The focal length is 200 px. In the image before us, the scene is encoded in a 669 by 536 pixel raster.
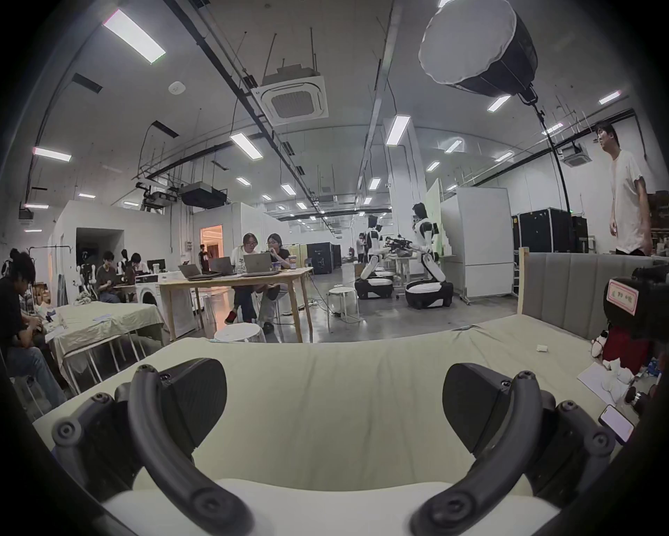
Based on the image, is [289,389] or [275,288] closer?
[289,389]

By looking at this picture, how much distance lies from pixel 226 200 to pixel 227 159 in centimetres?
178.4

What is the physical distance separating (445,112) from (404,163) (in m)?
2.289

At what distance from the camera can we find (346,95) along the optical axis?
3.881m

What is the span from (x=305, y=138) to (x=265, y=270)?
19.789 feet

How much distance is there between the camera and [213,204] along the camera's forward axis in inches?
244.75

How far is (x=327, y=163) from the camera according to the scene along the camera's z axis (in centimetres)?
775.3

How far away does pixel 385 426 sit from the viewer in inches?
14.17

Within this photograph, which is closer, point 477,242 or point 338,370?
point 338,370

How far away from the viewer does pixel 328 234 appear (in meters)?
8.649

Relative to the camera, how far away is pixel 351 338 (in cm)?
199.9

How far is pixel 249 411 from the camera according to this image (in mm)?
425

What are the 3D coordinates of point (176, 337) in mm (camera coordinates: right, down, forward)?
(-1945, 850, 1849)

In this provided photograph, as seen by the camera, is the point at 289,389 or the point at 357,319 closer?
the point at 289,389

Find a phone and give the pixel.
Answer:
[615, 422]

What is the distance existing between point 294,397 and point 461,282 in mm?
3105

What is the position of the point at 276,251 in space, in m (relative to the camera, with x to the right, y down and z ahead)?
(-0.721, -0.207, 2.378)

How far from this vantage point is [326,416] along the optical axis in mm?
416
